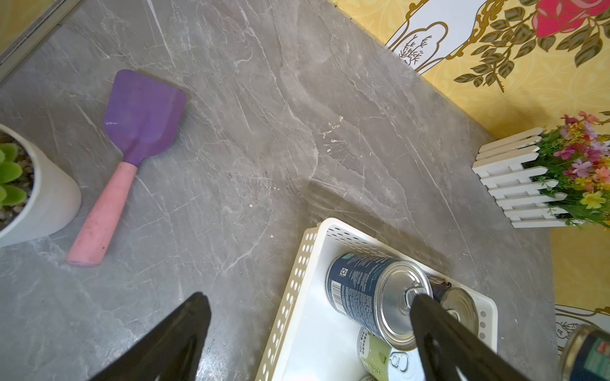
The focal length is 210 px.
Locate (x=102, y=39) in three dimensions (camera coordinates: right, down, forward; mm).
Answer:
(-252, -168, 262)

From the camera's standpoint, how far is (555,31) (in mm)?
400

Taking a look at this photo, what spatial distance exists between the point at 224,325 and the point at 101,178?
0.21 m

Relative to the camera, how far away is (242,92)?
0.33 metres

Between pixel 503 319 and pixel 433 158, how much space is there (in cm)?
36.9

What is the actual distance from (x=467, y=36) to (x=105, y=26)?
2.061 ft

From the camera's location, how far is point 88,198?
0.23 metres

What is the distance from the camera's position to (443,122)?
20.59 inches

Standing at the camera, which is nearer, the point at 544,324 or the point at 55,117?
the point at 55,117

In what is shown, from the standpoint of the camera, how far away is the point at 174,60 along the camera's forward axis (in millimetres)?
293

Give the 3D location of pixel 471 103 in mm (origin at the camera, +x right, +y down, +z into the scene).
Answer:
(443, -204, 571)

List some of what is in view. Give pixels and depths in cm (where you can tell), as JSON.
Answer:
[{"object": "white plant pot", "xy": [37, 194]}, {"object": "pink handle", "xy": [109, 211], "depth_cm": 21.6}]

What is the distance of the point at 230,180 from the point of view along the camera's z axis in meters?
0.29

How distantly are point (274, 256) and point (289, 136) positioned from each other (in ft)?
0.57

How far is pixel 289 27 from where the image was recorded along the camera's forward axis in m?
0.39

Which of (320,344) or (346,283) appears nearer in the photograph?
(346,283)

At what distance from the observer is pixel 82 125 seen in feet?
0.78

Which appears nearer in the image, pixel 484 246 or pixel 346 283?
pixel 346 283
